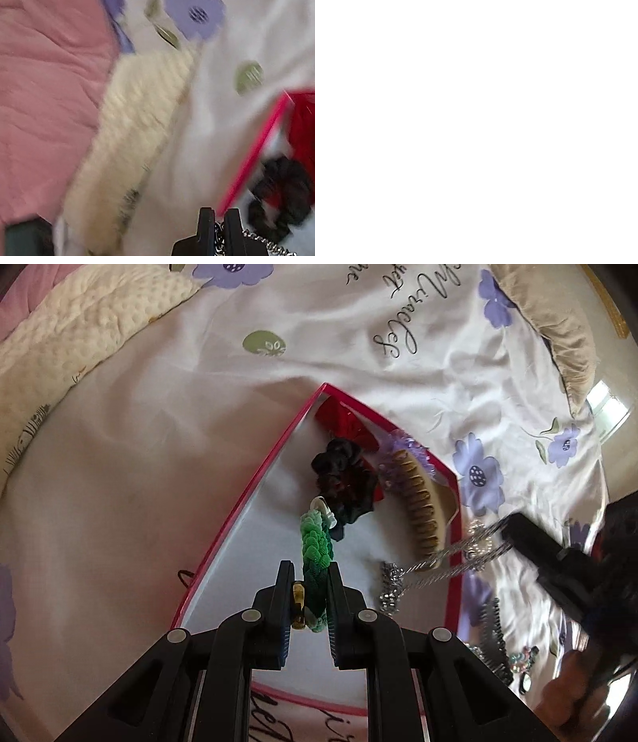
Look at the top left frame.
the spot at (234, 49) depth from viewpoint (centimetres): 46.0
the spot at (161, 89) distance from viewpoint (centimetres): 56.5
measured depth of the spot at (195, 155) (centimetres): 42.8
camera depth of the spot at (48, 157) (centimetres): 56.8
